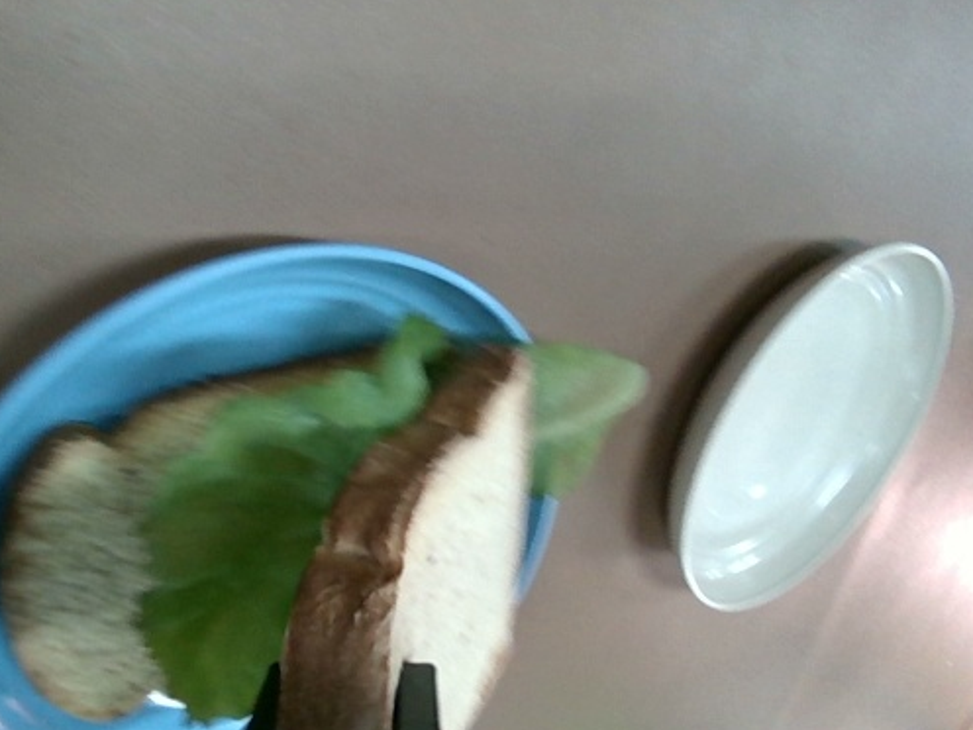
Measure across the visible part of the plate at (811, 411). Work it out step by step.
True size ≈ 19.3 cm
Edges: (698, 598), (909, 246)
Apparent size = √((909 - 698)² + (598 - 246)²) = 410 px
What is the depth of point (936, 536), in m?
0.627
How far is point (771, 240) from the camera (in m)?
0.326
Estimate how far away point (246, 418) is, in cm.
19.4
